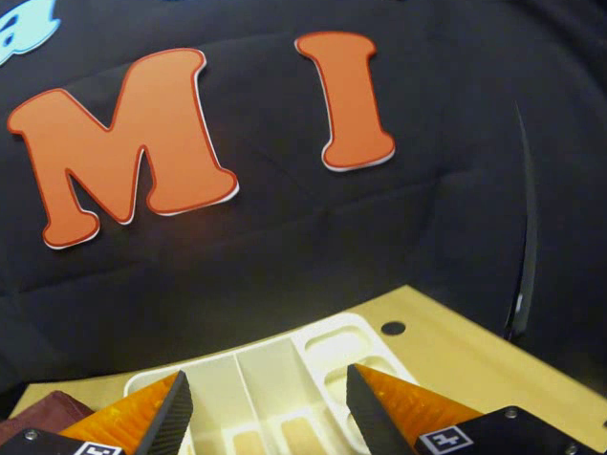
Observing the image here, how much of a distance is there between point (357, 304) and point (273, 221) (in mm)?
333

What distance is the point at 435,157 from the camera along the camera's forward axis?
0.646 metres

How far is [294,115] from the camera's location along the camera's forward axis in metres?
0.503

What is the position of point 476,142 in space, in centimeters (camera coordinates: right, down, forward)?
(45.6, -24.9, 67.7)

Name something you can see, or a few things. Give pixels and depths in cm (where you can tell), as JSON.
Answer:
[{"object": "schoolbag", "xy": [22, 424]}, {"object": "bookshelf", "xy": [261, 429]}, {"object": "light wooden table", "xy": [481, 353], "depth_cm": 48.2}]

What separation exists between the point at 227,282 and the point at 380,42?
64.5 cm

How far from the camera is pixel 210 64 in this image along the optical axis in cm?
42.2

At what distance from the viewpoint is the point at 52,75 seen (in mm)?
324

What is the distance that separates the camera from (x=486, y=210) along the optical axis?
2.394ft

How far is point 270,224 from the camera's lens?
0.554m

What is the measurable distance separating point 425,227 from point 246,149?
18.31 inches

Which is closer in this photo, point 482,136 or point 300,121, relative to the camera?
point 300,121

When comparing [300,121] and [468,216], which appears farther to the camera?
[468,216]

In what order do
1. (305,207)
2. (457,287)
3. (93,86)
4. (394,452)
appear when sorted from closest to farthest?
(394,452)
(93,86)
(305,207)
(457,287)

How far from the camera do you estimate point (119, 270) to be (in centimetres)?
48.1

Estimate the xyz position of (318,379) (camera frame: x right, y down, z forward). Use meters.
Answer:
(0.024, 0.198, 0.315)

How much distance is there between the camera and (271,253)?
57.7 cm

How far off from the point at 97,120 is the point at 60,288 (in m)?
0.367
